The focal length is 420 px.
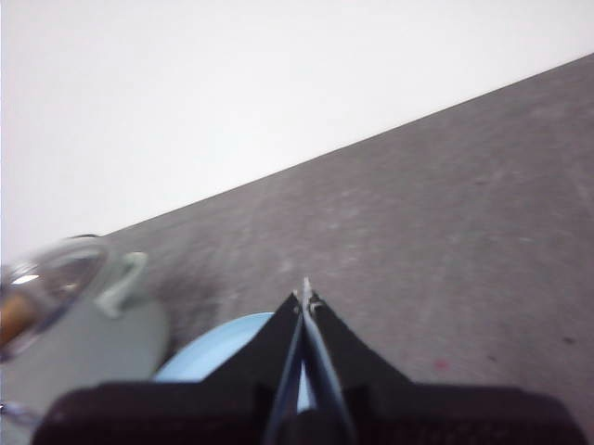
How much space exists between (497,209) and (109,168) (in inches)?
28.38

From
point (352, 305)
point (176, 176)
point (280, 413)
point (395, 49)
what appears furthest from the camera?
point (176, 176)

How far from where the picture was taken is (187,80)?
73.6 cm

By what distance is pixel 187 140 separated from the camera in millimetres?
799

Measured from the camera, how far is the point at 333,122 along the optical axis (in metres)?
0.76

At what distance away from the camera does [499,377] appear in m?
0.29

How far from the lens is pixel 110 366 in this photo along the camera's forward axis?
373mm

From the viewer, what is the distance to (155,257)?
714 millimetres

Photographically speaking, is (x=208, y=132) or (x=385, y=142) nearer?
(x=385, y=142)

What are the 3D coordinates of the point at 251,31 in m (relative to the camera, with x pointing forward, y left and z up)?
(0.687, 0.086, 0.311)

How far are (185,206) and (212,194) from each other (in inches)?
2.62

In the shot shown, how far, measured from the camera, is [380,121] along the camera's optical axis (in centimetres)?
75.4

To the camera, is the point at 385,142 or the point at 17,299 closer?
the point at 17,299

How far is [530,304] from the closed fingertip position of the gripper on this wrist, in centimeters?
26.7

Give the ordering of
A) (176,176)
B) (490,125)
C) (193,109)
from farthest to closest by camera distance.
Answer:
(176,176), (193,109), (490,125)

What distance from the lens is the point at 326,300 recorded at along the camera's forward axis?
0.44 metres

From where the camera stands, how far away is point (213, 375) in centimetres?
8.1

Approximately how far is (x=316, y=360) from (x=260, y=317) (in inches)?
12.97

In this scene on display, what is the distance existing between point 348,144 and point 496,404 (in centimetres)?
74.7

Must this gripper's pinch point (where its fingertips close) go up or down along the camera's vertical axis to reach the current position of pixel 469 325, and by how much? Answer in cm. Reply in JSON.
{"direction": "down", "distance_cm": 5.8}

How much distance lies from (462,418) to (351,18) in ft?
2.32

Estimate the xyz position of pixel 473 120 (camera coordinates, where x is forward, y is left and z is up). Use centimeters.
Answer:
(64.5, -26.0, 15.4)

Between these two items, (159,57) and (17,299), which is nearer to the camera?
(17,299)

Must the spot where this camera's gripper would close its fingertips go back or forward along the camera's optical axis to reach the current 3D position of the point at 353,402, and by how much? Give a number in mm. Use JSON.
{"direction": "back", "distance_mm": 66}

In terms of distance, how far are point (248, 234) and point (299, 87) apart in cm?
28.0

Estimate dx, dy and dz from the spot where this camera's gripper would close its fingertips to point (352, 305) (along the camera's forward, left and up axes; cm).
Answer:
(27.9, -4.7, -5.8)

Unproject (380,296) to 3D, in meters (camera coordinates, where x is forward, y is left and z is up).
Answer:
(0.408, -0.075, -0.073)
